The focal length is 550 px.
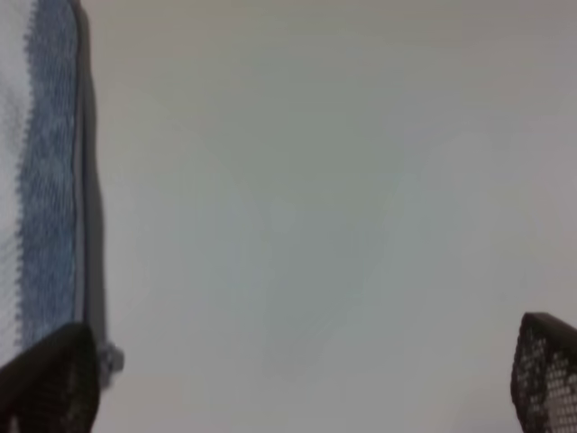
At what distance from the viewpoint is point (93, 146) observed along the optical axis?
444 millimetres

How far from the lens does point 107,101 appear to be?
456 mm

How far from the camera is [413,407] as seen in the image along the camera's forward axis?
402 millimetres

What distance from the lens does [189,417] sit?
1.286ft

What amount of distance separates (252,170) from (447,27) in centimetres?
22.0

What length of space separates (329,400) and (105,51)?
33.6cm

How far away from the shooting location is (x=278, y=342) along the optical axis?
0.41m

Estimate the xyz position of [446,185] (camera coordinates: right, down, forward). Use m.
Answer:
(0.127, -0.026, 0.451)

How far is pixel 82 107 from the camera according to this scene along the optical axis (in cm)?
44.9

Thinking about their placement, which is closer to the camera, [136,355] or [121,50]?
[136,355]

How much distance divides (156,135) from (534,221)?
12.36 inches

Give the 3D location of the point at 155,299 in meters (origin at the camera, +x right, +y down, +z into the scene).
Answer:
(-0.102, 0.062, 0.413)

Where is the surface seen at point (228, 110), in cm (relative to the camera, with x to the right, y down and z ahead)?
(-5.3, -8.9, 46.0)

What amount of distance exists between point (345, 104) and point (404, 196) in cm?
9.4

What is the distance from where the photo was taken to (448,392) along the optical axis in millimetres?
406

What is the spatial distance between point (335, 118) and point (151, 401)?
0.26m

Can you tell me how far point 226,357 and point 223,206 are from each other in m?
0.12

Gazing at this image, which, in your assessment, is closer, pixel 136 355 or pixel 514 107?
pixel 136 355

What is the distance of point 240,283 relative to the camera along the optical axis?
16.53 inches

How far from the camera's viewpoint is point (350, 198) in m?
0.44
